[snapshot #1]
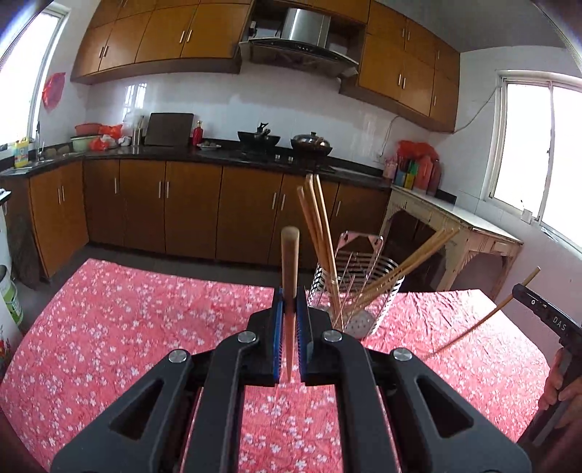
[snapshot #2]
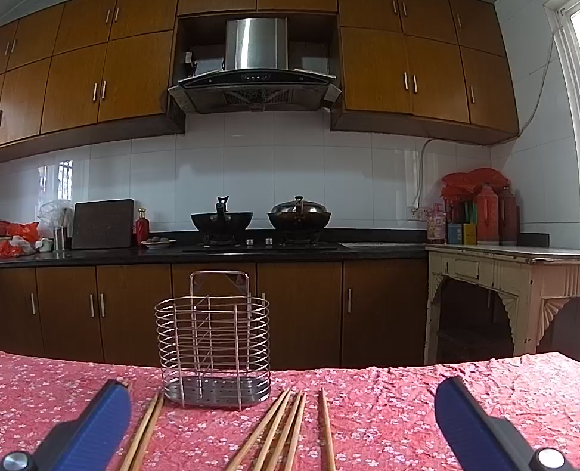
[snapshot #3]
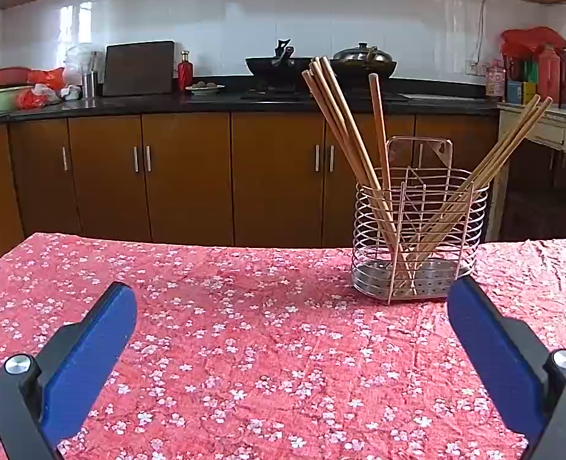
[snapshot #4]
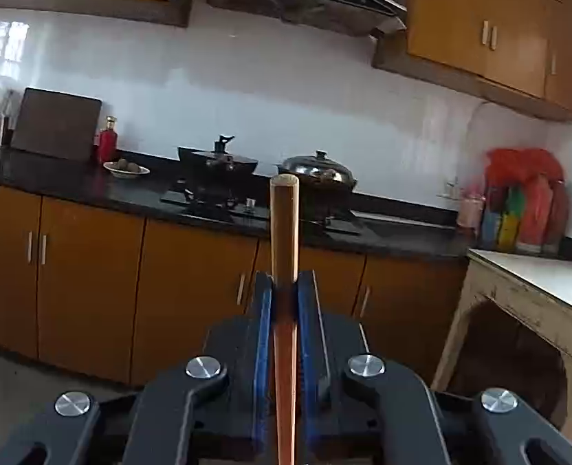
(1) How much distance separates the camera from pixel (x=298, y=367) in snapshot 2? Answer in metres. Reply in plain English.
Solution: That's 1.58 m.
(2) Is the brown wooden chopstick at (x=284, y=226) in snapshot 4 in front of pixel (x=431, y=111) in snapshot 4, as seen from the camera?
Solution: Yes.
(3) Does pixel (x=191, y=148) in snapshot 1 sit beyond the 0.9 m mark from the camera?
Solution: Yes.
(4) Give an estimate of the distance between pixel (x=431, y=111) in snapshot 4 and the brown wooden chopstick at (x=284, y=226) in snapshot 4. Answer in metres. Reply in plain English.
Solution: Somewhere around 2.03 m.
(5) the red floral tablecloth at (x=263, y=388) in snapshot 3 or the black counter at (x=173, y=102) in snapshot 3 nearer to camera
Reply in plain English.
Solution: It looks like the red floral tablecloth is nearer.
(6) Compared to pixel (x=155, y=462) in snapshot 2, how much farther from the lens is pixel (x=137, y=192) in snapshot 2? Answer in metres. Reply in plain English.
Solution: By about 1.81 m.
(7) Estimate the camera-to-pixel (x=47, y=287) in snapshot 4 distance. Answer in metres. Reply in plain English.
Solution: Around 1.33 m.
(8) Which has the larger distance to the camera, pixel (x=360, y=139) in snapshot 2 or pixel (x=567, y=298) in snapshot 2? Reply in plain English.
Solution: Pixel (x=360, y=139) in snapshot 2 is deeper.
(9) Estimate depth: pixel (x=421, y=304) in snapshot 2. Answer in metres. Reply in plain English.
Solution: Pixel (x=421, y=304) in snapshot 2 sits about 1.60 m away.
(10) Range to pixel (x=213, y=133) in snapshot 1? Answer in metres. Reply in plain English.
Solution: About 1.66 m from the camera.
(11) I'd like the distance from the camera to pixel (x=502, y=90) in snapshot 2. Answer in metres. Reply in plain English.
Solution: Close to 1.84 m.
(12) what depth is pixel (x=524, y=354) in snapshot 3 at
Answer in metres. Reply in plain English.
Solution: It's roughly 0.07 m from the lens.
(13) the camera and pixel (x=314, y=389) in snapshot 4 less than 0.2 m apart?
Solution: Yes.
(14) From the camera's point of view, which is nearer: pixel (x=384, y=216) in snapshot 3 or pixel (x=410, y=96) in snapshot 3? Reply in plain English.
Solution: Pixel (x=384, y=216) in snapshot 3, I think.
